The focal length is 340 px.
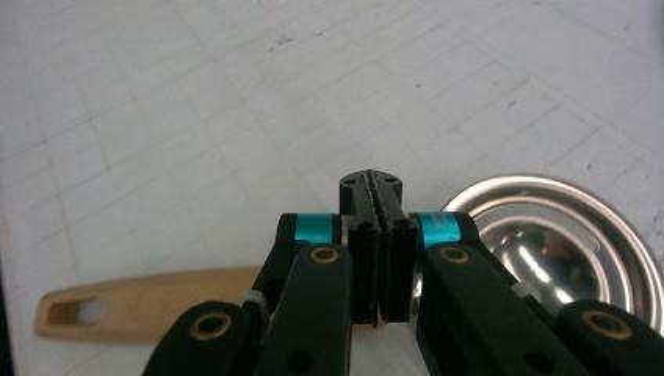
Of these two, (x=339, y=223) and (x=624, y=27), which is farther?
(x=624, y=27)

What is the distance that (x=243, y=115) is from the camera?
171 mm

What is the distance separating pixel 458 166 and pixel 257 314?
10.9 cm

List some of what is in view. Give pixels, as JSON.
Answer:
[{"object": "wooden handle", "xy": [147, 307]}]

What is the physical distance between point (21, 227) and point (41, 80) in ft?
0.34

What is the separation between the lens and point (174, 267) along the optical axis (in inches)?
5.23

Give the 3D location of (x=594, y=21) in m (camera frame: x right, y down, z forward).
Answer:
(0.142, -0.090, 0.182)

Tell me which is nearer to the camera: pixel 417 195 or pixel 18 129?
pixel 417 195

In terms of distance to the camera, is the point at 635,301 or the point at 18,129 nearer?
the point at 635,301

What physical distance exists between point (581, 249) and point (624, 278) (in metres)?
0.01

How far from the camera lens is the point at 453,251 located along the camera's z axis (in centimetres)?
7.0

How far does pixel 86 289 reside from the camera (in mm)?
127

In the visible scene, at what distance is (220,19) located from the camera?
0.712 feet

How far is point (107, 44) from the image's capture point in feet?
0.70

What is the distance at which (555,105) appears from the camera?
0.15m

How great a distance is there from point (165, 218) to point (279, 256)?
89 mm

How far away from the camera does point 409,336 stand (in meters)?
0.11

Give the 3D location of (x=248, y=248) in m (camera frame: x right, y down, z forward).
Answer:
(-0.033, 0.023, 0.134)
